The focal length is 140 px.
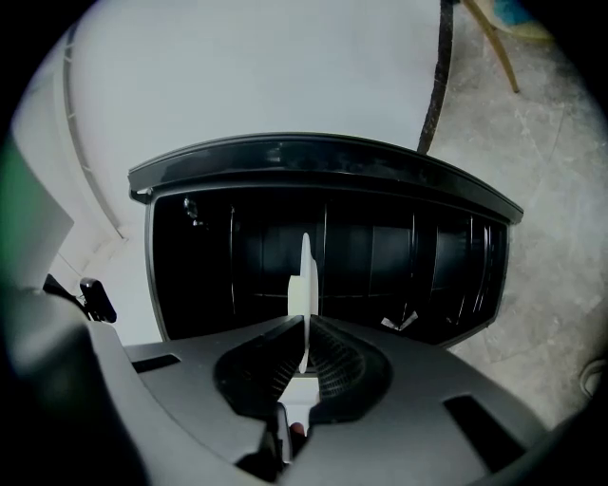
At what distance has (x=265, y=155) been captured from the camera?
0.17 meters

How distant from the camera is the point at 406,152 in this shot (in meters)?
0.16

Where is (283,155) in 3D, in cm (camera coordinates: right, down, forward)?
(-3.0, -11.9, 17.3)

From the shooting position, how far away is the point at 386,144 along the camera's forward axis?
159 mm

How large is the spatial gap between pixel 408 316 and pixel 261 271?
20.84 inches

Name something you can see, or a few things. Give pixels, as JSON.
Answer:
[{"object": "plate", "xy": [302, 272]}]

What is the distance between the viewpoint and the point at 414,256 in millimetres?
540

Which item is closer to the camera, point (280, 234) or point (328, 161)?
point (328, 161)

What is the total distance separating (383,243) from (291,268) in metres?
0.39

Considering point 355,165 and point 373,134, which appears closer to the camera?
point 355,165

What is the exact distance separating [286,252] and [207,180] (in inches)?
14.87

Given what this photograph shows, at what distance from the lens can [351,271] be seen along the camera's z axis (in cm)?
54.7

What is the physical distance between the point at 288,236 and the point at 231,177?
353 millimetres

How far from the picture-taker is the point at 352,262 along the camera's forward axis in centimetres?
54.5

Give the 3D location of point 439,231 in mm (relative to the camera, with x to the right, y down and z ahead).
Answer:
(502, -48, 421)

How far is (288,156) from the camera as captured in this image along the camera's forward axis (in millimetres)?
174

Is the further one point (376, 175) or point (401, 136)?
point (401, 136)

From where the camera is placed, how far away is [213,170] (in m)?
0.18
